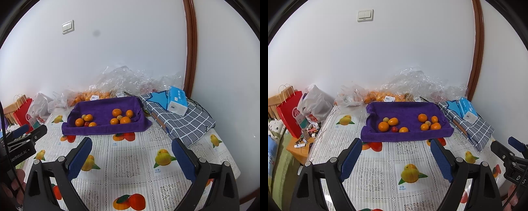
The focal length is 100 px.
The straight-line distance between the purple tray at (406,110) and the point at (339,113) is 34 centimetres.
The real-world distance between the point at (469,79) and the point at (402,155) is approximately 77 centimetres.
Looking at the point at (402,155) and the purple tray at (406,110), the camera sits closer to the point at (402,155).
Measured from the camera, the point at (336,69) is 50 centimetres away.
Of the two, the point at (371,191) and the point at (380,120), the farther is the point at (380,120).
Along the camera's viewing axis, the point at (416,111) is 51 centimetres out.
